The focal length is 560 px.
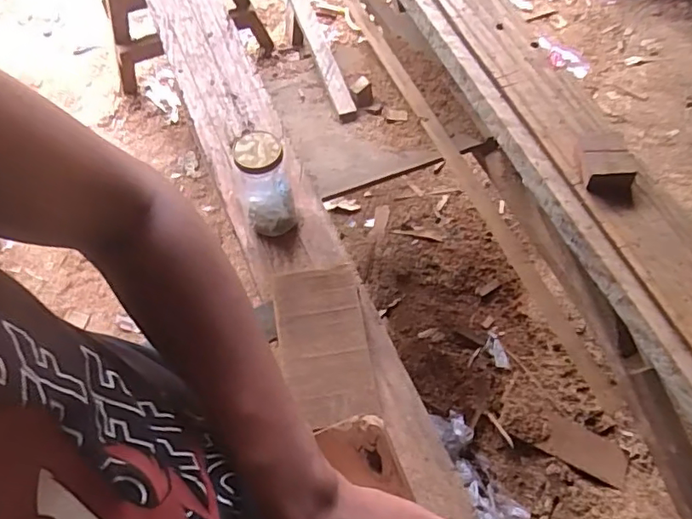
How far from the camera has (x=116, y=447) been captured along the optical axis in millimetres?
302

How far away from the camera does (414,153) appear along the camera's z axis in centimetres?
120.6

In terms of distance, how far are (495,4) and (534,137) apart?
29.6 cm

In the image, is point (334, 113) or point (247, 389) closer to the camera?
point (247, 389)

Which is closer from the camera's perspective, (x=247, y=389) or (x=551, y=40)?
(x=247, y=389)

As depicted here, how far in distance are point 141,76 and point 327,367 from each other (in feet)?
4.896

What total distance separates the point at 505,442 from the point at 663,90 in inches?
48.01

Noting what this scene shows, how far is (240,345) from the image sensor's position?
0.386 m

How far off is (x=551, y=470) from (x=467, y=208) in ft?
2.402

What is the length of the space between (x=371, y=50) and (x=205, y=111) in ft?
1.803

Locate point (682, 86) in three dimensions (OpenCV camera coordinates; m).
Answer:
(1.047, -0.539, 1.723)

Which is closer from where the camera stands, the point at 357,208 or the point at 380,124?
the point at 380,124

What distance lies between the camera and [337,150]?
1.231m

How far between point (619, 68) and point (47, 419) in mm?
1940

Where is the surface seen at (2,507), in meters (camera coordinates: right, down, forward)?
(-0.143, 0.103, 0.236)

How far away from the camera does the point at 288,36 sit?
73.93 inches

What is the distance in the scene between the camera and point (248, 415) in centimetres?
37.7

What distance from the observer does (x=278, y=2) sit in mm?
2016

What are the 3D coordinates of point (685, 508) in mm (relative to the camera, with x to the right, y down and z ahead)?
(522, 382, 851)

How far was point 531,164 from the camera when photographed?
90.0cm

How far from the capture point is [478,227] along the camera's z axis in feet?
5.220

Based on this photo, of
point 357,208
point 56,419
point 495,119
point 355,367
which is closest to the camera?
point 56,419

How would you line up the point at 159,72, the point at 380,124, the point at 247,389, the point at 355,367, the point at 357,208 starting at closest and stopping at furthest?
the point at 247,389 < the point at 355,367 < the point at 380,124 < the point at 357,208 < the point at 159,72
